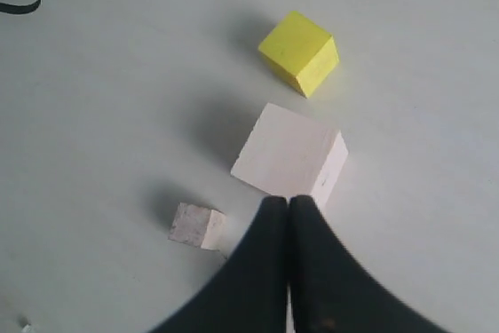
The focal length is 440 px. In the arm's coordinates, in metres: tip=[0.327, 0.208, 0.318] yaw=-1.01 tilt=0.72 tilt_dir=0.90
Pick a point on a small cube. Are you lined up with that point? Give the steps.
Small cube: at (198, 225)
Where the gripper would land, going straight down: (373, 245)
Error right in the image ≈ -0.174 m
Error up in the image ≈ 0.017 m
Image right, in the arm's axes = (cos(yaw), sin(yaw)) = (cos(-1.01), sin(-1.01)) = (0.532, -0.847)
Image up, in the arm's axes = (-sin(yaw), cos(yaw)) = (0.847, 0.532)
Move = error right · image right + error up · image up = -0.174 · (0.532, -0.847) + 0.017 · (0.847, 0.532) = (-0.078, 0.156) m
New position = tip + move = (0.327, 0.208) + (-0.078, 0.156) = (0.249, 0.364) m
Distance to move = √((-0.078)² + 0.156²) = 0.174 m
Lined up (within 0.02 m)? 0.174 ≥ 0.02, so no
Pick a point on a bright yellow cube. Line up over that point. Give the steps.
Bright yellow cube: at (298, 49)
Where the gripper would land, going straight down: (373, 245)
Error right in the image ≈ -0.065 m
Error up in the image ≈ 0.200 m
Image right, in the arm's axes = (cos(yaw), sin(yaw)) = (cos(-1.01), sin(-1.01)) = (0.532, -0.847)
Image up, in the arm's axes = (-sin(yaw), cos(yaw)) = (0.847, 0.532)
Move = error right · image right + error up · image up = -0.065 · (0.532, -0.847) + 0.200 · (0.847, 0.532) = (0.135, 0.161) m
New position = tip + move = (0.327, 0.208) + (0.135, 0.161) = (0.462, 0.369) m
Distance to move = √(0.135² + 0.161²) = 0.210 m
Lined up to begin with (within 0.02 m)? 0.210 ≥ 0.02, so no
